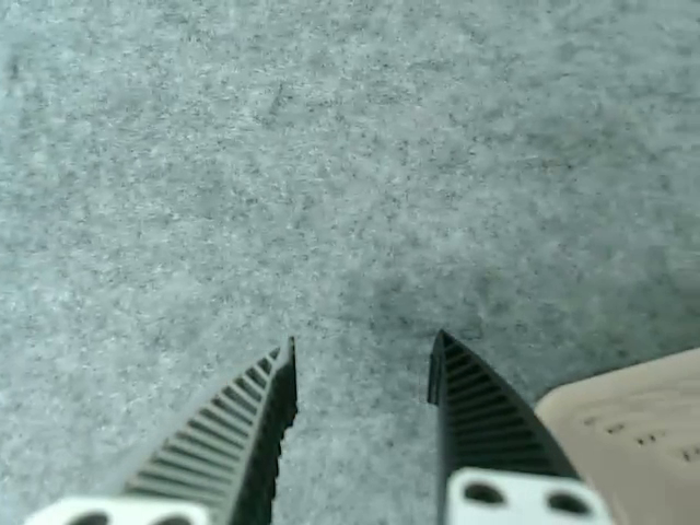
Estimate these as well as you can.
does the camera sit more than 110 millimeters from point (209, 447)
No.

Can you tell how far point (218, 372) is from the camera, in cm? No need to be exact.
Roughly 17 centimeters.

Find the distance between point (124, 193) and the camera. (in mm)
Depth: 167 millimeters.

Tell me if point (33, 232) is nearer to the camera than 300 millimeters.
Yes.

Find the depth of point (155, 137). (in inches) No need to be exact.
7 inches, roughly.

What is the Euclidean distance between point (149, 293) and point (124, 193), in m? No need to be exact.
approx 0.03 meters

